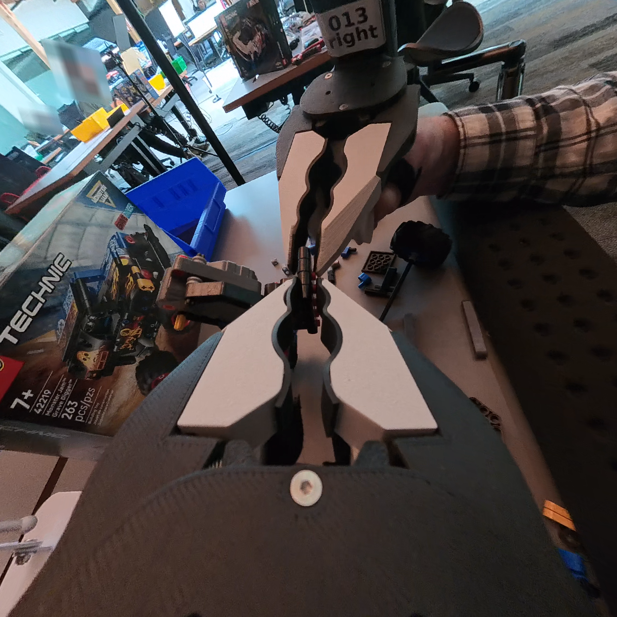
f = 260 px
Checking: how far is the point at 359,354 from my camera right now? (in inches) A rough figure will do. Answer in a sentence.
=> The camera is separated from the point at 359,354 by 3 inches.
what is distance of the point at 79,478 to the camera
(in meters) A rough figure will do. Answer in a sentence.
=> Looking through the camera, the point at 79,478 is about 0.31 meters away.
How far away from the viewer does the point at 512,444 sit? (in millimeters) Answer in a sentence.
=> The estimated depth of the point at 512,444 from the camera is 176 millimeters.
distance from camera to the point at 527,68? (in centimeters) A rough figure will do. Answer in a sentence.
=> The estimated depth of the point at 527,68 from the camera is 158 centimeters.
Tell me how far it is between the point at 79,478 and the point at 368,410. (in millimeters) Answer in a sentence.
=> A straight line from the point at 79,478 to the point at 368,410 would be 413 millimeters long.
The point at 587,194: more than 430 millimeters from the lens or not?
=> no
